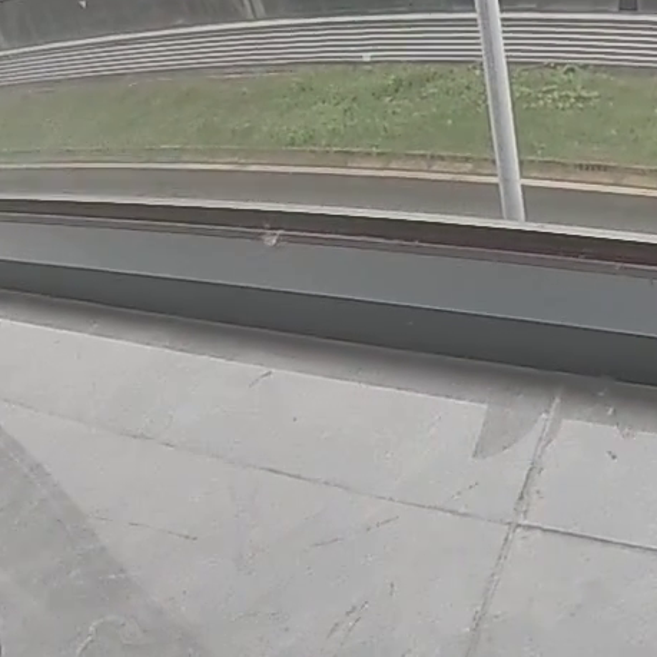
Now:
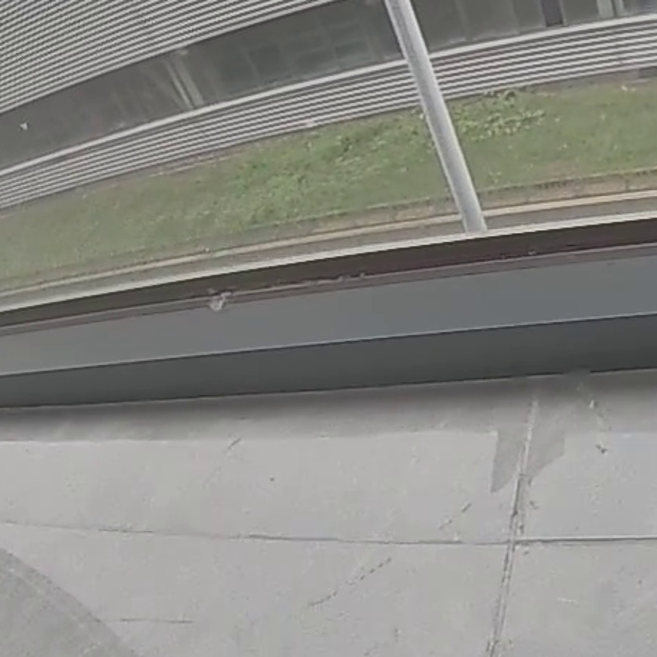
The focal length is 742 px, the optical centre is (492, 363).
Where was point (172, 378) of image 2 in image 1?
[214, 301]
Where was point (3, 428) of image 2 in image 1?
[36, 314]
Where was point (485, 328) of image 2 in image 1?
[527, 320]
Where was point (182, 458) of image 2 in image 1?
[211, 380]
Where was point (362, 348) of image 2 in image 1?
[406, 313]
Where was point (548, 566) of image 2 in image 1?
[544, 553]
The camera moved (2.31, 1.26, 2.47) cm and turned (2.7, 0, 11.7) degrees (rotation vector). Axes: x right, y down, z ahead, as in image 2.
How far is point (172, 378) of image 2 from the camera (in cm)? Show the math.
Match in image 1: (214, 301)
Lens distortion: too large to triangulate
Depth ≈ 55.4 cm
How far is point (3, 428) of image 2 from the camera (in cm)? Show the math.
Match in image 1: (36, 314)
Lens distortion: too large to triangulate
Depth ≈ 61.7 cm
